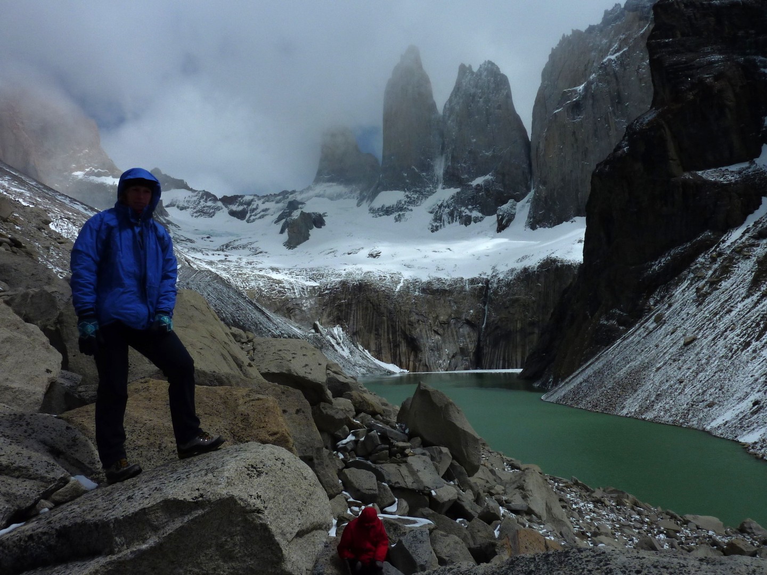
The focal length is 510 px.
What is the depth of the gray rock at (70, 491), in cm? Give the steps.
Edge pixels: (54, 505), (81, 483)
True span ≈ 25.6 cm
Apparent span = √((81 - 54)² + (505 - 483)²) = 35 px
Depth = focal length · true span / apparent span = 510 · 25.6 / 35 = 373.0 cm
